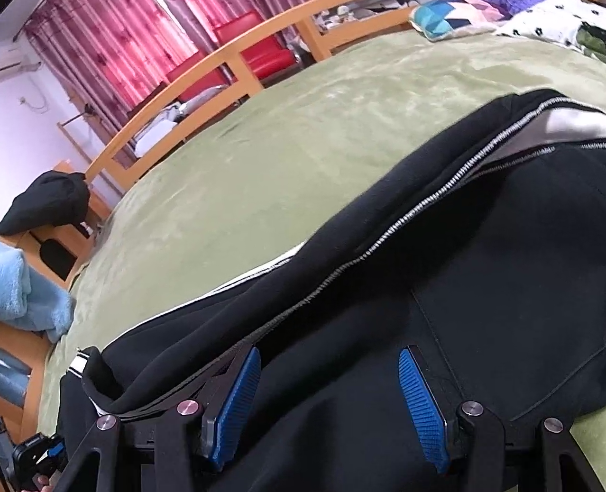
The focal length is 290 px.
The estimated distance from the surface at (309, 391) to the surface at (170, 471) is 5.2 inches.
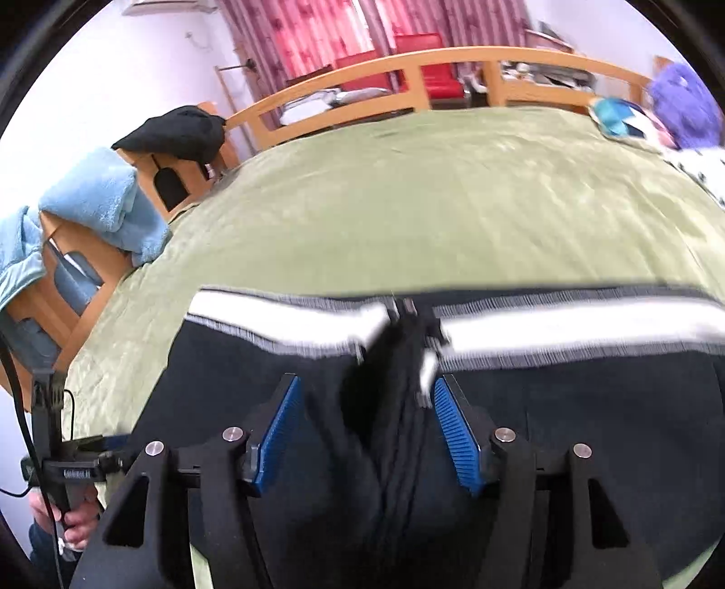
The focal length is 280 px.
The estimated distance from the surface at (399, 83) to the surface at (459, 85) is 21.2 inches.
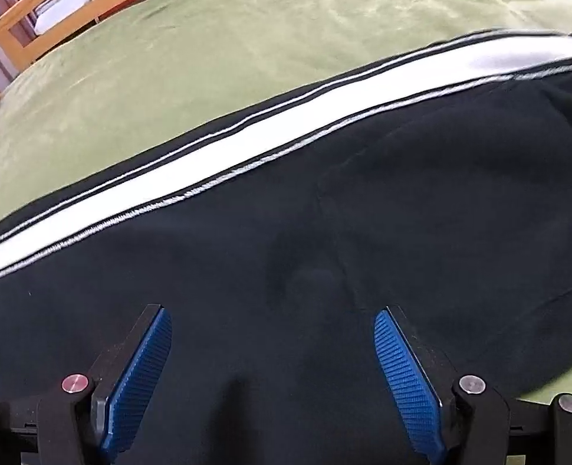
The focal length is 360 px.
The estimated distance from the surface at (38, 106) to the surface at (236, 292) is 30.5 inches.
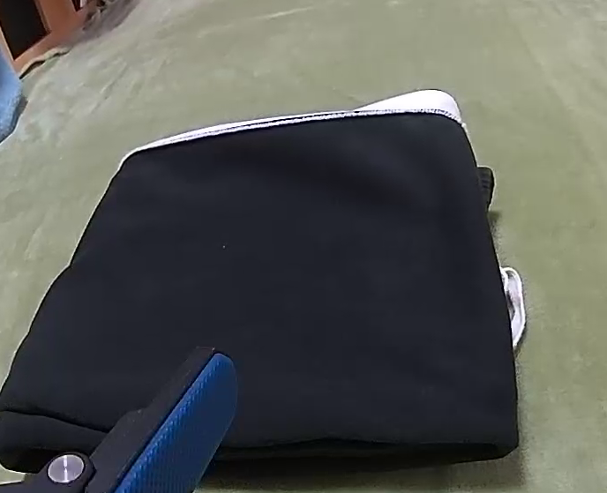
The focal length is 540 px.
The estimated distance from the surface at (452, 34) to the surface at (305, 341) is 18.7 inches.
